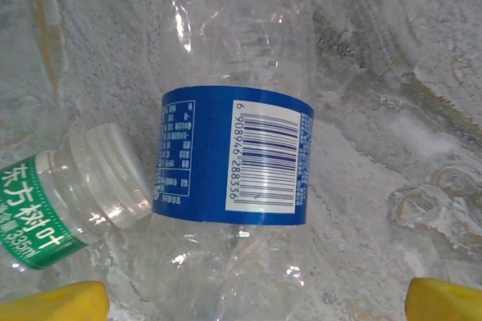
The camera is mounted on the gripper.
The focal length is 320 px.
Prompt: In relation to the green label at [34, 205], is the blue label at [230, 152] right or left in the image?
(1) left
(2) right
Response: (2)

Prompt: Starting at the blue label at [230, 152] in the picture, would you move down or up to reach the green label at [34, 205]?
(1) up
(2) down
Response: (2)

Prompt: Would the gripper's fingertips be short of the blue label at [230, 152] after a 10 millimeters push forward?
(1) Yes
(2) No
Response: (1)

